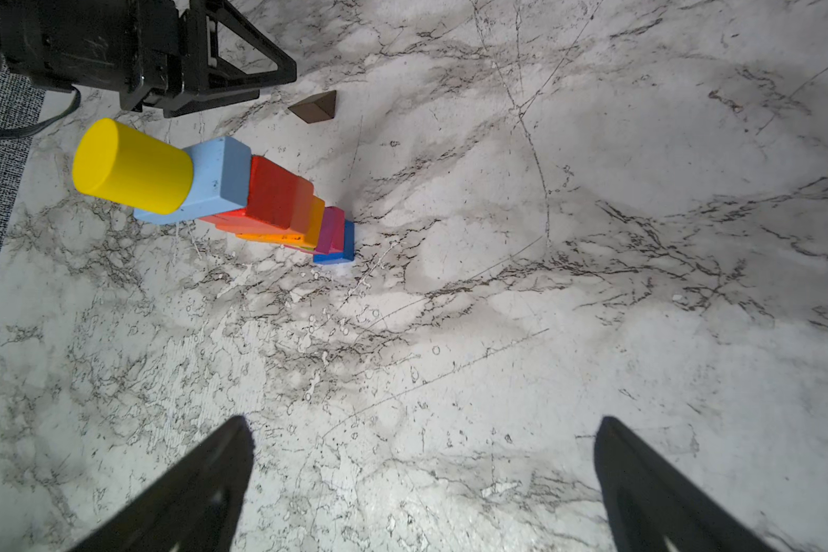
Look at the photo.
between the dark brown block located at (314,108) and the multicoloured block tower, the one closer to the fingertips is the multicoloured block tower.
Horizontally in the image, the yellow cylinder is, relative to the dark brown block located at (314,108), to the left.
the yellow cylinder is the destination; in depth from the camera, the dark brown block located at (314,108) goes closer
